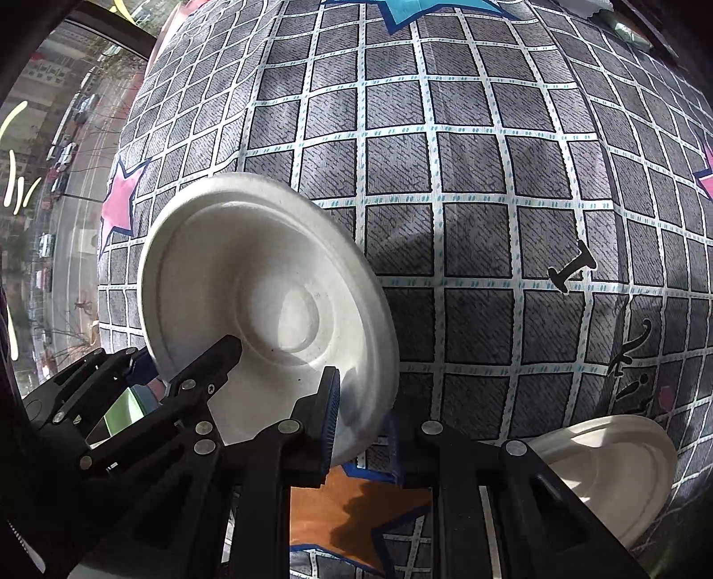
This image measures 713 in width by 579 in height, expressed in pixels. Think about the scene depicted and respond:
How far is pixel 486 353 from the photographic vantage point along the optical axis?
6.51 inches

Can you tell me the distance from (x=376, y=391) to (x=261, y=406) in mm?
87

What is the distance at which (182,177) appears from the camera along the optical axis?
21.6cm

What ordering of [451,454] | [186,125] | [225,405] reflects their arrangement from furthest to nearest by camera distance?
[186,125], [225,405], [451,454]

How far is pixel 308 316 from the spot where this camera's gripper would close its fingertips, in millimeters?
48

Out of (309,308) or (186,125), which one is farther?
(186,125)

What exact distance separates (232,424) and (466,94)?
0.28m

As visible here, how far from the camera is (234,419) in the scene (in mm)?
144

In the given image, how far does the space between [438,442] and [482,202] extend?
0.497 ft

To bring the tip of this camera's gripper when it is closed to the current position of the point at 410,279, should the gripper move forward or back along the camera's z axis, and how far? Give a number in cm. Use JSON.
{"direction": "forward", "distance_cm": 4.6}

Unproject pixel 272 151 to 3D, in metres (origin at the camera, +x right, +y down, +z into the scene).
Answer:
(-0.070, -0.122, 0.190)

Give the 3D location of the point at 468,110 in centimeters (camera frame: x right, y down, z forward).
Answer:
(8.2, -14.4, 15.6)

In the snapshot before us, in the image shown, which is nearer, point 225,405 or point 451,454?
point 451,454

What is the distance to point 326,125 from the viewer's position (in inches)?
7.12

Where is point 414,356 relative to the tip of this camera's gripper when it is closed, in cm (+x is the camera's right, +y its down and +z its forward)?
(3.6, -0.1, 4.7)

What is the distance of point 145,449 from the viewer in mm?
64

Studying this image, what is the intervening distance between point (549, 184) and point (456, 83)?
0.11 m

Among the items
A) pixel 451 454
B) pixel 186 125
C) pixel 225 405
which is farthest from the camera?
pixel 186 125

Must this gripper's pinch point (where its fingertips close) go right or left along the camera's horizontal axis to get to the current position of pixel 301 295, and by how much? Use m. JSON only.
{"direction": "left", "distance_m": 0.034}

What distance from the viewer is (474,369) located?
0.551 ft

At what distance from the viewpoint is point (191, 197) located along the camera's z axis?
0.10 m

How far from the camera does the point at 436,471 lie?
6.4cm

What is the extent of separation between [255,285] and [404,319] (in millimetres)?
96

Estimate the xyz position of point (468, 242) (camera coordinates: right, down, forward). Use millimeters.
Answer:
(71, -38, 165)

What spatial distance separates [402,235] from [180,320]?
152 mm

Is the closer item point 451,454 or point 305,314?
point 451,454

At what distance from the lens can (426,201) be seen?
0.17 m
